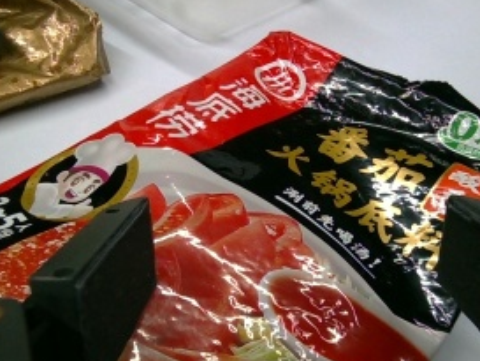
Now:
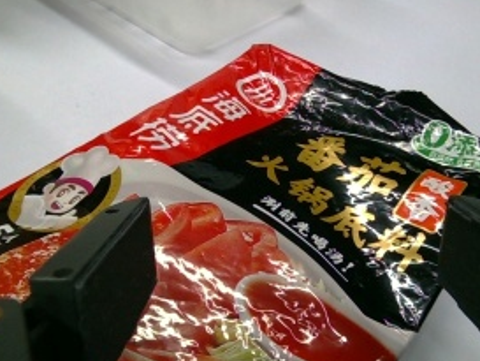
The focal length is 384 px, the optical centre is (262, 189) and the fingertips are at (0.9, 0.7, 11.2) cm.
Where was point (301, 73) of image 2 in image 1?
[321, 61]
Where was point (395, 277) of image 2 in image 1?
[423, 275]
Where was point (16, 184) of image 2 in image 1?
[29, 171]
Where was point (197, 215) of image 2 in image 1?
[218, 207]
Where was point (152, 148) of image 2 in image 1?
[169, 136]
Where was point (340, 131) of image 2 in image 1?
[362, 122]
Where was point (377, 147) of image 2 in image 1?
[401, 138]
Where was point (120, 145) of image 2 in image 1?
[136, 132]
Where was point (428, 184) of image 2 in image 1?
[456, 177]
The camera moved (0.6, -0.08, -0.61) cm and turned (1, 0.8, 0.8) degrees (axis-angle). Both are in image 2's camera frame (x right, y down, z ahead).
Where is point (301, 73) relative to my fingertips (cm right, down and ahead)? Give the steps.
Same point in image 1: (321, 61)
Lens distortion: small, but the point shifts too little to triangulate reliably
Depth: about 20.1 cm
Right of the camera = (x - centre x) * depth / focal length = (301 - 262) * 20.1 / 384 = 2.0 cm
Down from the camera = (y - centre y) * depth / focal length = (73 - 189) * 20.1 / 384 = -6.1 cm
Offset = (right, down, depth) - fingertips = (2.0, -6.1, 20.1) - (0.9, 0.7, 11.2) = (1.1, -6.8, 8.9) cm
If I closed now, would that point be between the fingertips? no
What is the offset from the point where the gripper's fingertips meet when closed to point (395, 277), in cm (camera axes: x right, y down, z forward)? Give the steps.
Same point in image 1: (423, 275)
Lens distortion: small
Without the rotation = (423, 275) rotated by (-1, -0.8, -0.8) degrees = (419, 279)
Parallax in x = 419 - 395 = 24 px
Pixels from centre = 419 - 262 = 157 px
Depth = (focal length * move right - pixels from centre * move ahead) / parallax = (384 * 0.6 - 157 * (-0.61)) / 24 = (230.4 - (-95.77)) / 24 = 326.17 / 24 = 13.6 cm
Right of the camera = (x - centre x) * depth / focal length = (395 - 262) * 13.6 / 384 = 4.7 cm
Down from the camera = (y - centre y) * depth / focal length = (277 - 189) * 13.6 / 384 = 3.1 cm
Offset = (right, down, depth) - fingertips = (4.7, 3.1, 13.6) - (0.9, 0.7, 11.2) = (3.8, 2.4, 2.4) cm
If I closed now, would that point be between the fingertips? no
